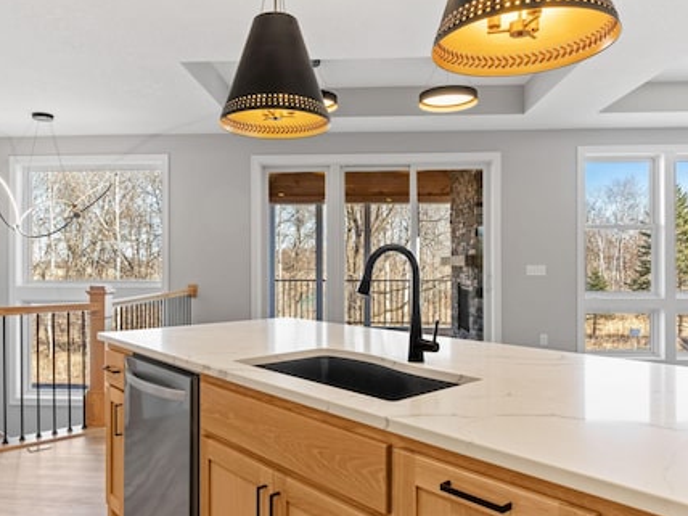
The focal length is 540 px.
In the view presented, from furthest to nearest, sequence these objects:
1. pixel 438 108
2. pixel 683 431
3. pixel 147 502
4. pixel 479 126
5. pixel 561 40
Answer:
pixel 479 126, pixel 438 108, pixel 147 502, pixel 561 40, pixel 683 431

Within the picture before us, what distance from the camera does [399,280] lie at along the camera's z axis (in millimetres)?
5459

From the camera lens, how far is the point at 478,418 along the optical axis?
1.11 m

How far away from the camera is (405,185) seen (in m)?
5.33

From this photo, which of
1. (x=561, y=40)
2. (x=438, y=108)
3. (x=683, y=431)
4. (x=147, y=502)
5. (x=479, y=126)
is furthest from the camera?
(x=479, y=126)

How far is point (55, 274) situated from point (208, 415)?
451 centimetres

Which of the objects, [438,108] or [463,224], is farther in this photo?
[463,224]

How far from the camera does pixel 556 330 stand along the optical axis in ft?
16.8

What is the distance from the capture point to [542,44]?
52.0 inches

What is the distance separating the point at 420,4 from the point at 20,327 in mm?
4835

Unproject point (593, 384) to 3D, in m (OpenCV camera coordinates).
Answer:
(0.64, 0.33, 1.40)

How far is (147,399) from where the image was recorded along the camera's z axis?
1.90 meters

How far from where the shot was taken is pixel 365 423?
1182 millimetres

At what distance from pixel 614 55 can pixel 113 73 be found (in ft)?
10.1

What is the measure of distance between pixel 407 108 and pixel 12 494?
3.86 m

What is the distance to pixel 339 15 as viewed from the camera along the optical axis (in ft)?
8.92

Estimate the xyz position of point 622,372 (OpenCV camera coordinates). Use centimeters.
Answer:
(79, 32, 155)

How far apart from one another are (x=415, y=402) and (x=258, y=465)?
1.73 ft

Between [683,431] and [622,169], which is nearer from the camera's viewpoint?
[683,431]

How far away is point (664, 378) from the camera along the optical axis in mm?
1479

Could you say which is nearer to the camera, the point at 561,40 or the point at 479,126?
the point at 561,40

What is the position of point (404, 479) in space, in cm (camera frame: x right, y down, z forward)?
(12, 46, 112)

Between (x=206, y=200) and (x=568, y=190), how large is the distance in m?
3.47
